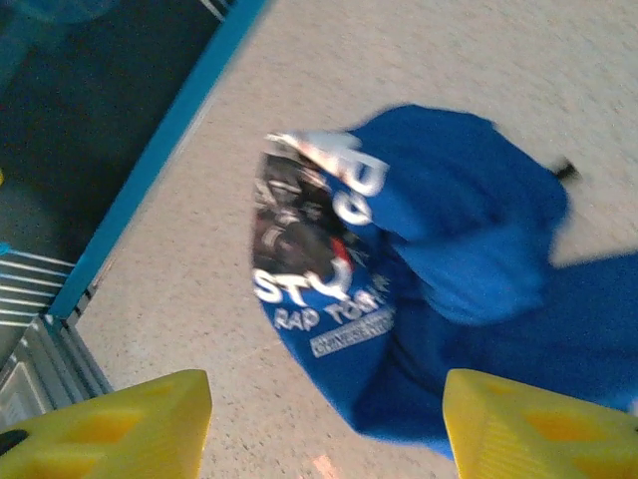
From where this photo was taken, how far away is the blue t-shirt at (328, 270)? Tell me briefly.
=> Around 27.8 cm.
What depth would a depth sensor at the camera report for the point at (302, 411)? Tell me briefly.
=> Looks like 34.2 cm.
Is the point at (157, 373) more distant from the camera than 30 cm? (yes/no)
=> Yes.
